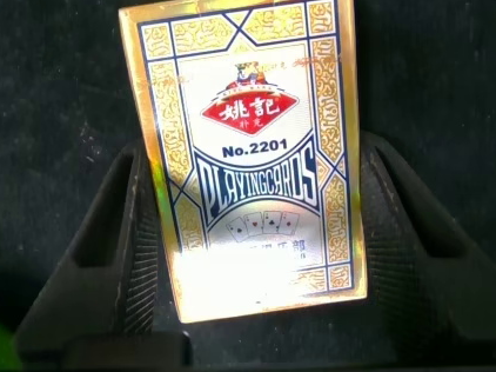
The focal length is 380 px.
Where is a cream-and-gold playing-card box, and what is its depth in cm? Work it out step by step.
Position in the image: (241, 55)
Opposite edges: (150, 165), (357, 137)
Size in the image = sqrt((357 - 150)**2 + (165 - 137)**2) = 209 px
Physical size ~ 6.2 cm
Distance from the camera = focal length * physical size / size in the image = 380 * 6.2 / 209 = 11.3 cm
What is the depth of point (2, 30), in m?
0.112
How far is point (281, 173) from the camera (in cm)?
11.4
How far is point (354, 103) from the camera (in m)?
0.111
